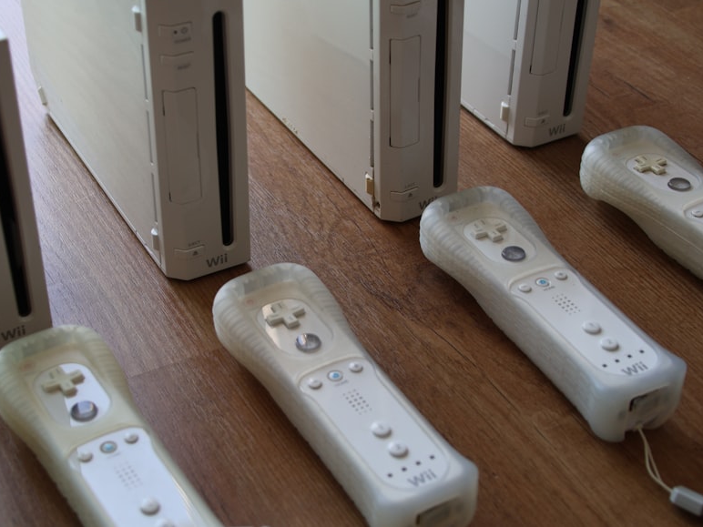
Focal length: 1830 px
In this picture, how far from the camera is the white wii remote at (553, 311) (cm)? 80 cm
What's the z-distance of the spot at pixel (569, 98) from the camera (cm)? 94 cm
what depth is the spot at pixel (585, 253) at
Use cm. 87 cm
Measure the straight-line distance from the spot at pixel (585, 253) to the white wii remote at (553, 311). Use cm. 9 cm
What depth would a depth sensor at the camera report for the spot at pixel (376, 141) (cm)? 87 cm
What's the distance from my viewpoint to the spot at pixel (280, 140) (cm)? 96 cm
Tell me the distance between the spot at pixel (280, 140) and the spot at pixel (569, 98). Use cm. 15 cm
